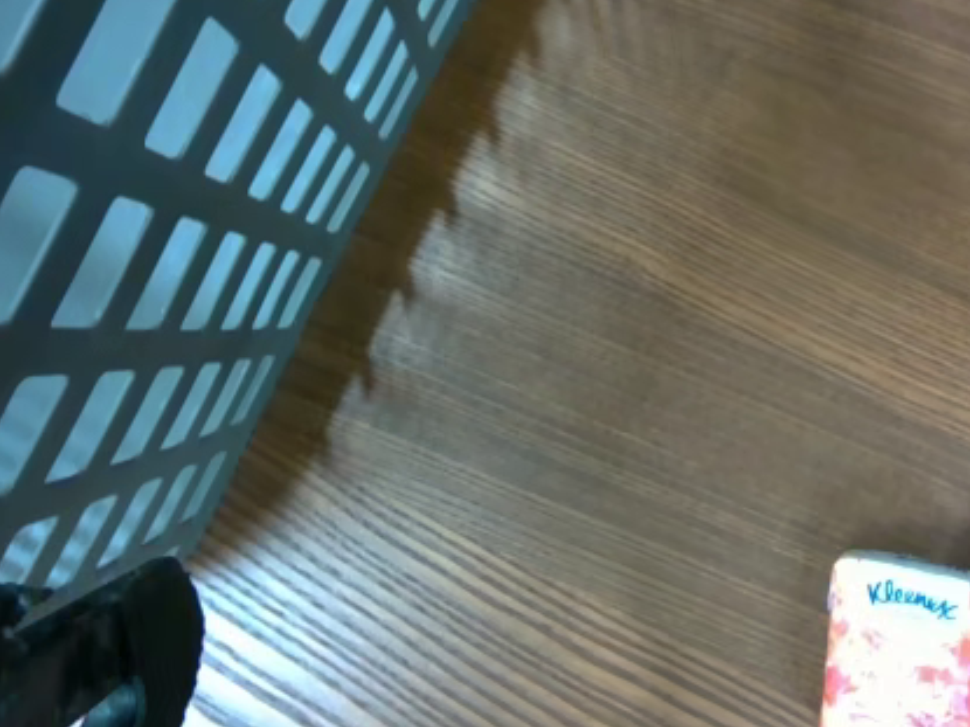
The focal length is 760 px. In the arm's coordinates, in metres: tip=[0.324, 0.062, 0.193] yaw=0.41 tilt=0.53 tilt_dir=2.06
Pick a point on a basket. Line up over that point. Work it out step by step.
Basket: at (57, 188)
Where the gripper would land: (617, 457)
Offset right in the image ≈ -0.098 m
Offset up in the image ≈ 0.061 m
Image right, in the arm's axes = (cos(yaw), sin(yaw)) = (cos(0.41), sin(0.41)) = (0.917, 0.399)
Image up, in the arm's axes = (-sin(yaw), cos(yaw)) = (-0.399, 0.917)
Move = offset right × image right + offset up × image up = -0.098 × (0.917, 0.399) + 0.061 × (-0.399, 0.917) = (-0.114, 0.017) m
Goal = tip + move = (0.324, 0.062) + (-0.114, 0.017) = (0.210, 0.079) m
Distance to move = √((-0.114)² + 0.017²) = 0.115 m
Lined up before moving (within 0.02 m)? 0.115 ≥ 0.02, so no
